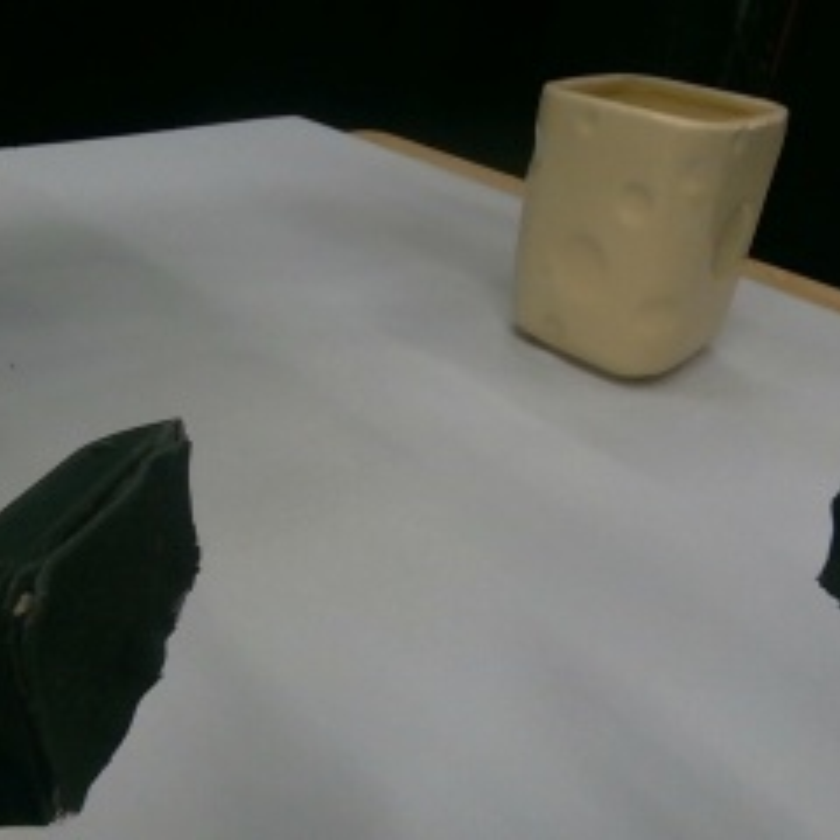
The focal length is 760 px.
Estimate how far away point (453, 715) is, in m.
0.186
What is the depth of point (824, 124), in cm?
153.7
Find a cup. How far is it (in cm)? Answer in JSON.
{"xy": [649, 218], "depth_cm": 29.1}
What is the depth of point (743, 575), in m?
0.237
